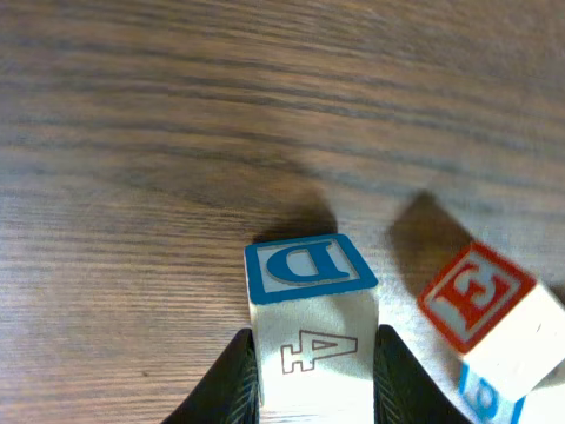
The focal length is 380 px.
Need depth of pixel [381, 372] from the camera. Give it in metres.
0.084 m.
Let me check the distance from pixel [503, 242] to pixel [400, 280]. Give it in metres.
0.040 m.
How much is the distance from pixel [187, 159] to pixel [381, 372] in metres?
0.071 m.
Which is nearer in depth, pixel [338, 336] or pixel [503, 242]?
Pixel [338, 336].
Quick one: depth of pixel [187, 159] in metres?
0.103 m.
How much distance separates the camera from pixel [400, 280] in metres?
0.125 m.
